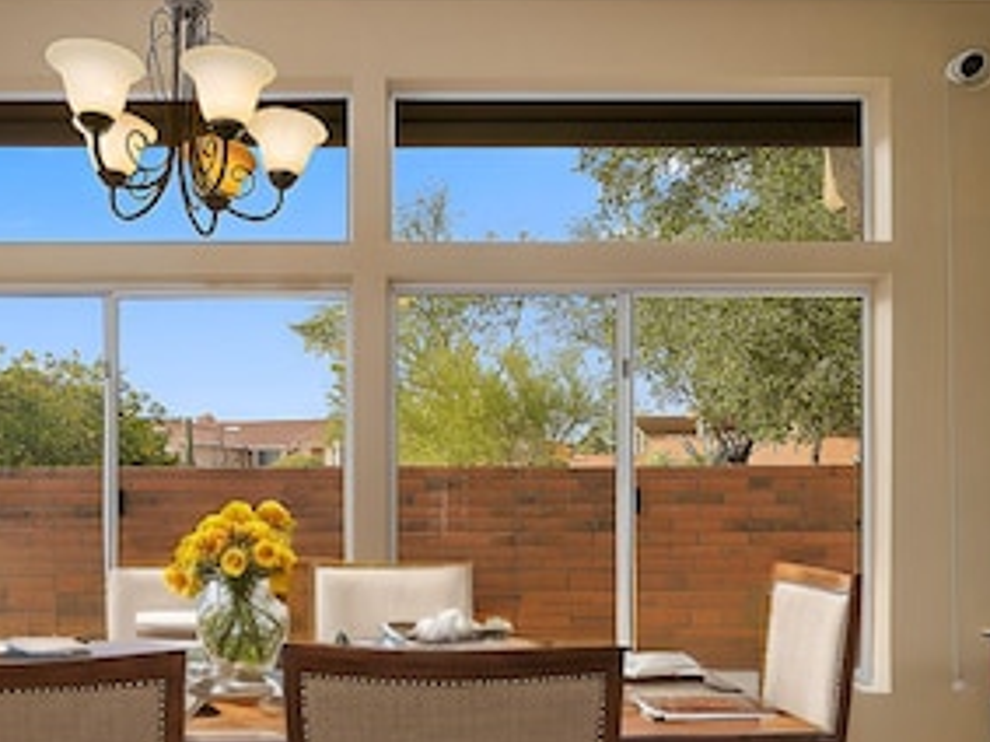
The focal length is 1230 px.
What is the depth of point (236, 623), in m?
2.498
